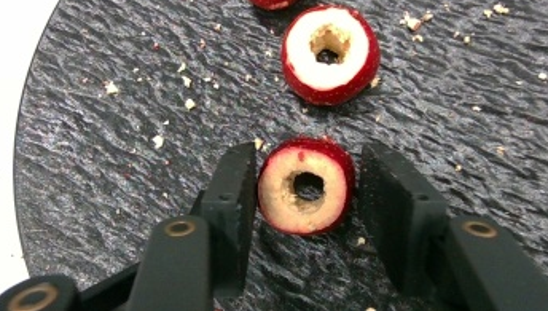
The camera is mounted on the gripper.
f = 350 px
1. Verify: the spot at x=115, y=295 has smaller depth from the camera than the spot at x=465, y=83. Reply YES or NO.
YES
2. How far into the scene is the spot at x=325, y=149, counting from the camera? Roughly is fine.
~100 millimeters
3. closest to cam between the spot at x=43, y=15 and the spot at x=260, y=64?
the spot at x=260, y=64
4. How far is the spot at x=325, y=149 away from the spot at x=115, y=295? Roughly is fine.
~63 millimeters
